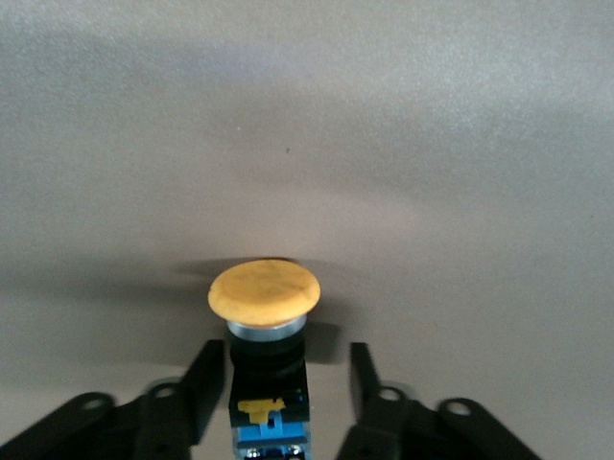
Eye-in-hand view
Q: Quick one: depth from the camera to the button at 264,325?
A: The button at 264,325 sits about 12.2 cm away.
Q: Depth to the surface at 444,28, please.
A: About 11.9 cm from the camera.
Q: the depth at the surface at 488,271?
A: 15.5 cm, roughly.
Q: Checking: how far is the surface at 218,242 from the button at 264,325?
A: Just about 3.8 cm.
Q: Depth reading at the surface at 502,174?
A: Looks like 13.9 cm.
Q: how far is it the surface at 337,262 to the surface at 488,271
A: Roughly 6.4 cm in a straight line.
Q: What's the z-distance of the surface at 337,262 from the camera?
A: Somewhere near 14.8 cm.
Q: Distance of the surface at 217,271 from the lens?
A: 14.6 cm, roughly.
